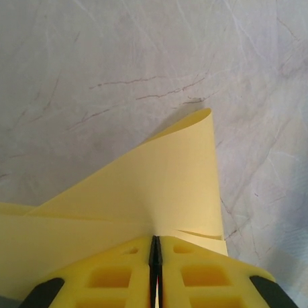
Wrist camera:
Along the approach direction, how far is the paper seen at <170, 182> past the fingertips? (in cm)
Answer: roughly 0.7cm
